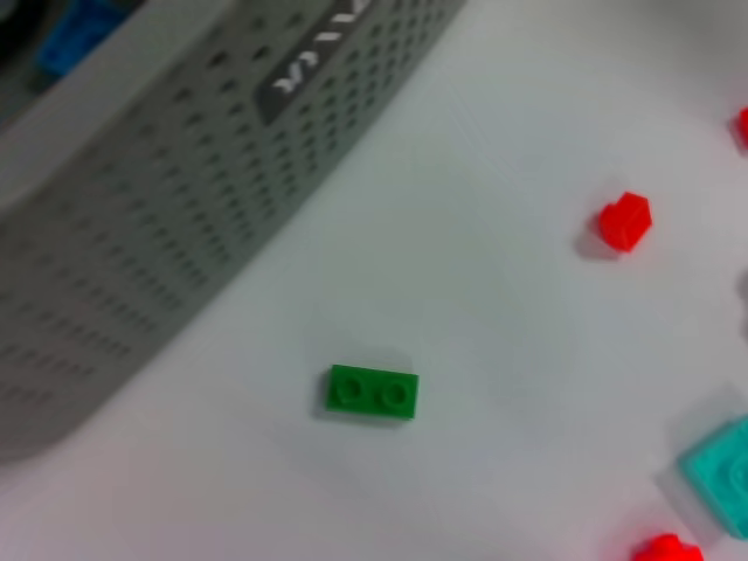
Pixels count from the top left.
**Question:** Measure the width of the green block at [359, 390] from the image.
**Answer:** approx. 1.6 cm

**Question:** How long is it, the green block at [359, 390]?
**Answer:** approx. 3.0 cm

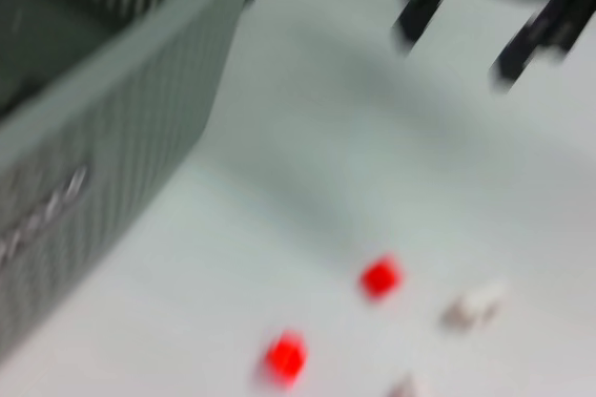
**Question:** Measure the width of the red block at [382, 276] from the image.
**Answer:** approx. 1.6 cm

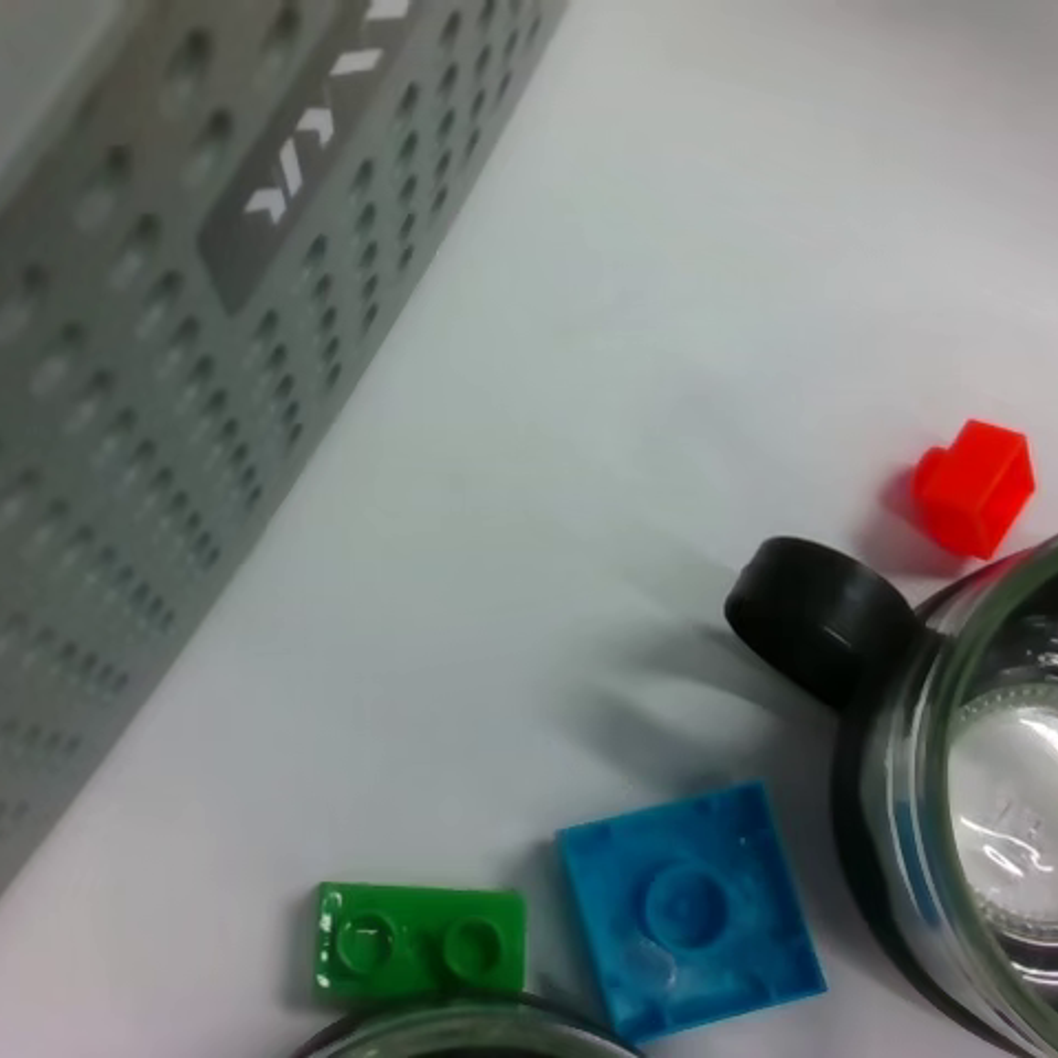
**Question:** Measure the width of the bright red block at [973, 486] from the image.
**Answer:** approx. 1.7 cm

